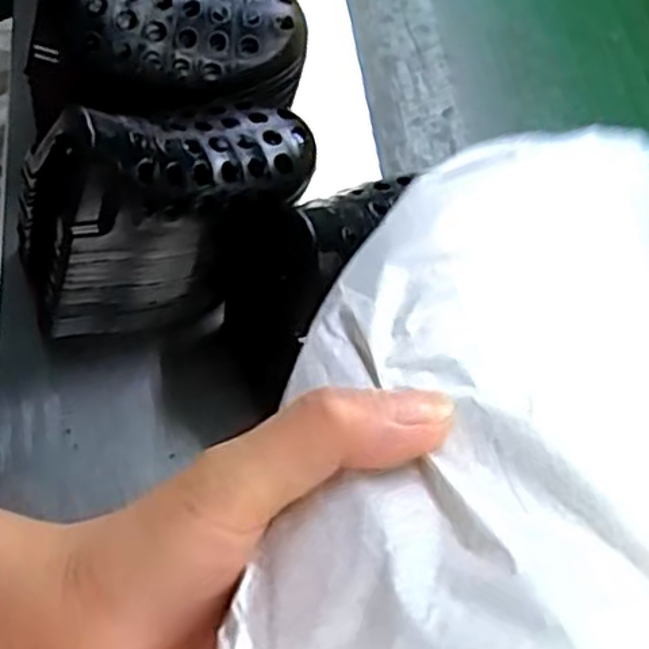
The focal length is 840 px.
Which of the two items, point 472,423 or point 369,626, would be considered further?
point 472,423

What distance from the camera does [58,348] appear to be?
457 mm

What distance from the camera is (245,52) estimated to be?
0.432m

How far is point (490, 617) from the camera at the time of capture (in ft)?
0.610

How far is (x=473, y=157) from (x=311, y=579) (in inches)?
6.02

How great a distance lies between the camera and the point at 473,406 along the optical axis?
0.747 ft

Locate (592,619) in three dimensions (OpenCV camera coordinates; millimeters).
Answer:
(50, 56, 187)

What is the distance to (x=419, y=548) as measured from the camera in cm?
20.0

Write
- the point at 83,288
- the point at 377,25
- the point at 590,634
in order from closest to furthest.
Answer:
the point at 590,634, the point at 83,288, the point at 377,25

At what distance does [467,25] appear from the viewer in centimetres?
63.8

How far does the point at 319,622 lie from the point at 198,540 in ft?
0.106

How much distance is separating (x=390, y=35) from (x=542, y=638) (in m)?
0.514

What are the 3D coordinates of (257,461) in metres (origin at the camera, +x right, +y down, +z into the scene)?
(-0.017, 0.032, 0.209)

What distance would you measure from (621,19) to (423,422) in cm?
56.2

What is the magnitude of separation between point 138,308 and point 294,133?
12.3 cm

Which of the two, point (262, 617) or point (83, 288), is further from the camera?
point (83, 288)

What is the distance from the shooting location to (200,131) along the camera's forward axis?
389 millimetres

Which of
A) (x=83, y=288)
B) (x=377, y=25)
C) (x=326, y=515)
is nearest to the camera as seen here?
(x=326, y=515)

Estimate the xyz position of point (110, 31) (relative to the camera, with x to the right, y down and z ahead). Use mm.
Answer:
(-109, -150, 406)

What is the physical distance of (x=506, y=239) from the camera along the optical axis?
26.8 cm

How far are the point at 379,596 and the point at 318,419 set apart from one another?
1.58 inches

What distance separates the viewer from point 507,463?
21.7cm
